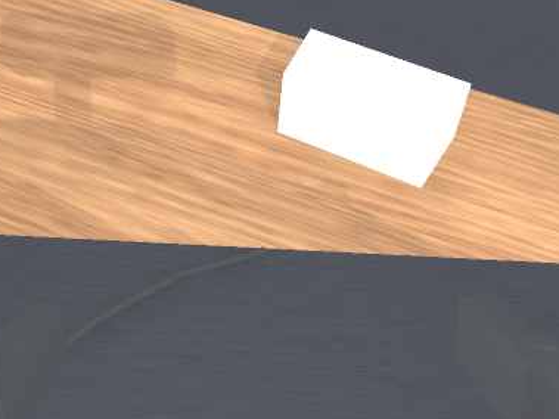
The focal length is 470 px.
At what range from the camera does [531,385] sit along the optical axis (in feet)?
0.31

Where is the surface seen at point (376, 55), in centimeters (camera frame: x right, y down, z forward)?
(5.2, -8.2, 25.2)

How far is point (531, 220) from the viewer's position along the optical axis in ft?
0.88

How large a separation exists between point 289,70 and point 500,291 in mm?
157

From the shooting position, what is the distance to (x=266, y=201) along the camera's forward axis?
0.26 metres

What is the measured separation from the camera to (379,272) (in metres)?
0.25

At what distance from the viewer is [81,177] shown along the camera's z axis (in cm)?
26.2

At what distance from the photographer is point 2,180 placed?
0.26 meters

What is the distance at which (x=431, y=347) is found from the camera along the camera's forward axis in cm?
23.0

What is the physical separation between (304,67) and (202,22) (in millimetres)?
121

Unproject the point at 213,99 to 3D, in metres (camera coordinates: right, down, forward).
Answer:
(-0.042, -0.070, 0.295)

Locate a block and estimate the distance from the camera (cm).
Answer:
(369, 106), 23.7 cm

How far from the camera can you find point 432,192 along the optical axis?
0.27 metres
